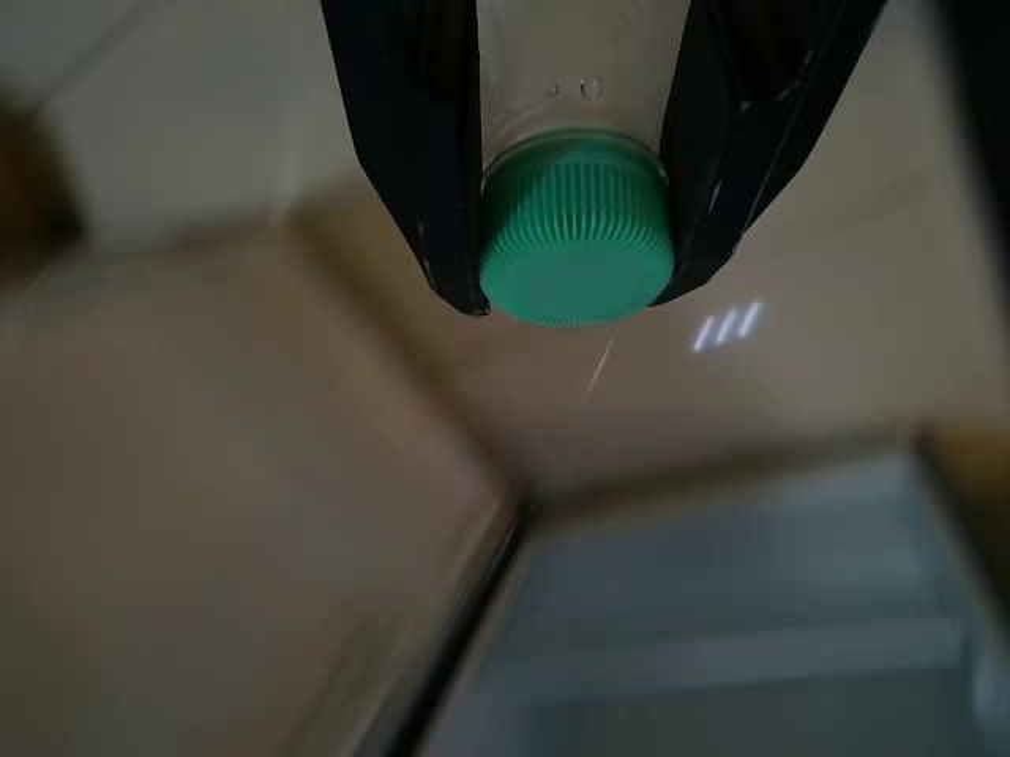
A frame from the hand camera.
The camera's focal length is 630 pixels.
> How wide must the gripper open to fit around the green cap?
[a] 9.5 centimetres
[b] 4.8 centimetres
[c] 2.5 centimetres
[c]
> Guess how far the green cap is from the lens.
[a] 5.5 centimetres
[b] 11.6 centimetres
[c] 8.0 centimetres
[c]
